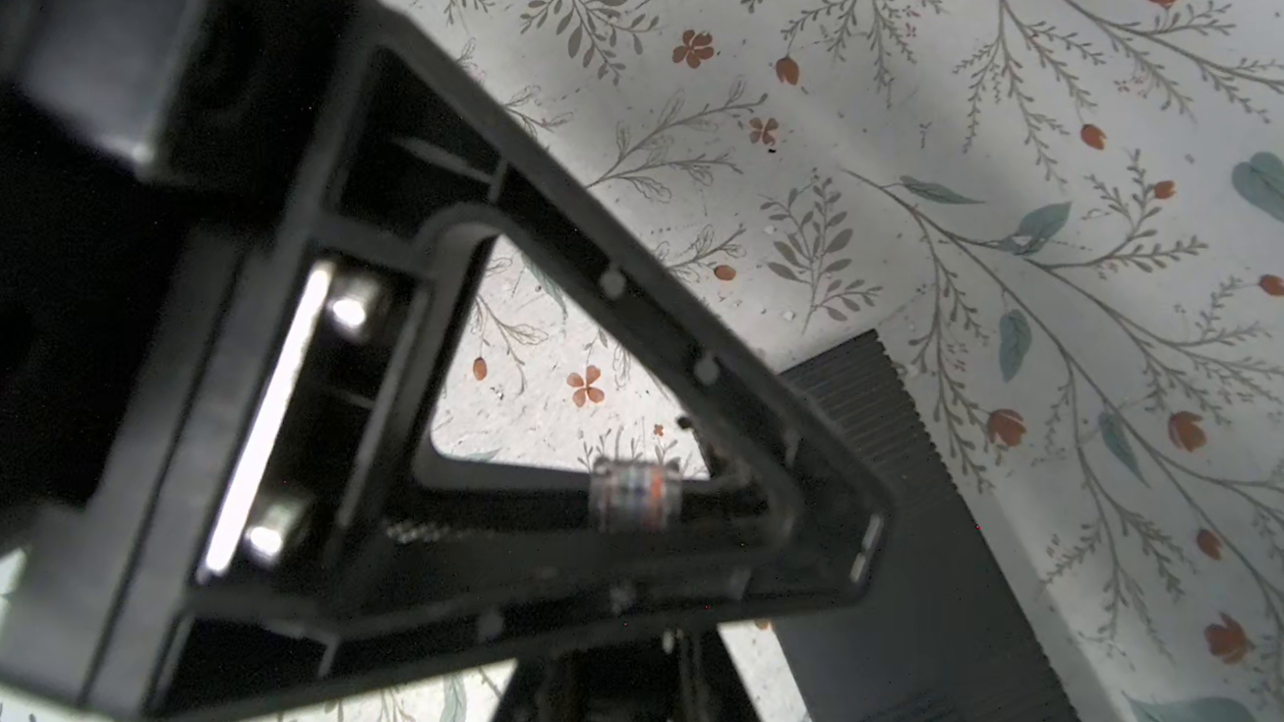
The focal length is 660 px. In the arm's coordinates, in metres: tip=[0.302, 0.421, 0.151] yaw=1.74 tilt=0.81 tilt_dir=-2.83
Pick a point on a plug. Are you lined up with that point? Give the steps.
Plug: at (636, 496)
Spot straight below the gripper: (681, 564)
Error right in the picture ~ 0.004 m
Error up in the picture ~ 0.019 m
Picture right, in the arm's axes = (cos(yaw), sin(yaw)) = (cos(1.74), sin(1.74)) = (-0.168, 0.986)
Picture up, in the arm's axes = (-sin(yaw), cos(yaw)) = (-0.986, -0.168)
Move = error right * picture right + error up * picture up = 0.004 * (-0.168, 0.986) + 0.019 * (-0.986, -0.168) = (-0.019, 0.001) m
Goal = tip + move = (0.302, 0.421) + (-0.019, 0.001) = (0.283, 0.422) m
Distance to move = sqrt((-0.019)**2 + 0.001**2) = 0.019 m
Lined up (within 0.02 m)? 0.019 < 0.02, so yes
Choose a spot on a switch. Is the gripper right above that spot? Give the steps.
Switch: at (941, 658)
Spot straight below the gripper: (681, 564)
Error right in the picture ~ 0.073 m
Error up in the picture ~ -0.021 m
Picture right, in the arm's axes = (cos(yaw), sin(yaw)) = (cos(1.74), sin(1.74)) = (-0.168, 0.986)
Picture up, in the arm's axes = (-sin(yaw), cos(yaw)) = (-0.986, -0.168)
Move = error right * picture right + error up * picture up = 0.073 * (-0.168, 0.986) + (-0.021) * (-0.986, -0.168) = (0.008, 0.076) m
Goal = tip + move = (0.302, 0.421) + (0.008, 0.076) = (0.310, 0.497) m
Distance to move = sqrt(0.008**2 + 0.076**2) = 0.076 m
Lined up (within 0.02 m)? 0.076 >= 0.02, so no
